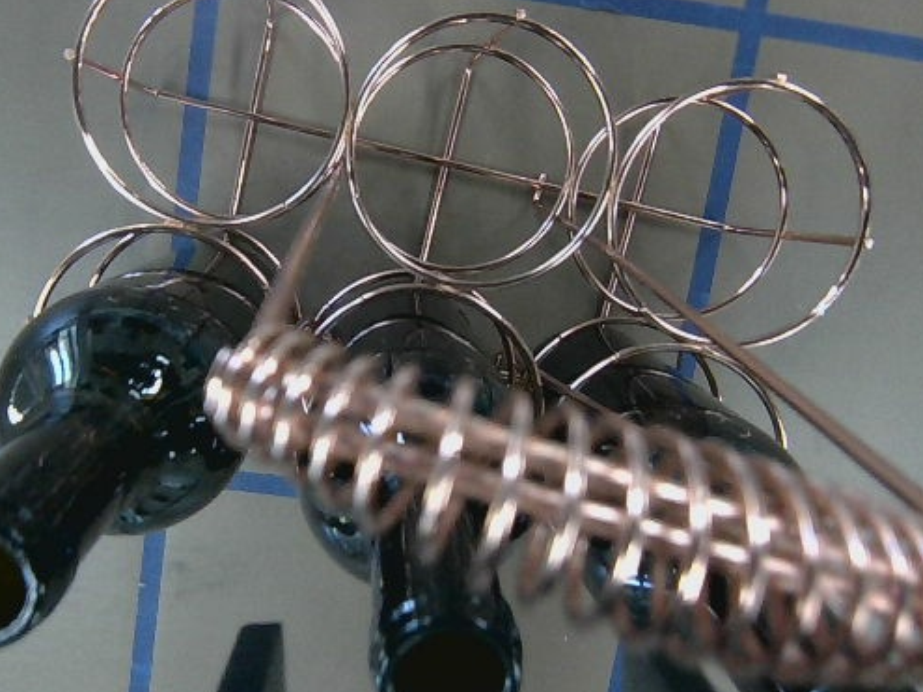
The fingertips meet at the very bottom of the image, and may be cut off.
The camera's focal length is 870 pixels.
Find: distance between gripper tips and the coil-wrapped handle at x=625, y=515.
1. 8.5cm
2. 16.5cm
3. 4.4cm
1

